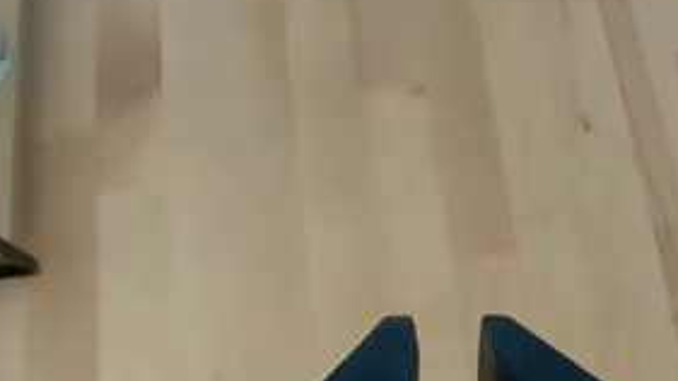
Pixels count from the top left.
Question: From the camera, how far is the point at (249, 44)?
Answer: The camera is 57.8 cm from the point at (249, 44).

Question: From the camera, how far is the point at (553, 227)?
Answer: The camera is 52.8 cm from the point at (553, 227).

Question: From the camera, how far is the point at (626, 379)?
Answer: The camera is 49.3 cm from the point at (626, 379).

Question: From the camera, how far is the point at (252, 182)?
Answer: The camera is 54.2 cm from the point at (252, 182).

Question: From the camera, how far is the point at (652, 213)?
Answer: The camera is 53.0 cm from the point at (652, 213).

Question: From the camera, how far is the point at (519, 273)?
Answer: The camera is 51.8 cm from the point at (519, 273).

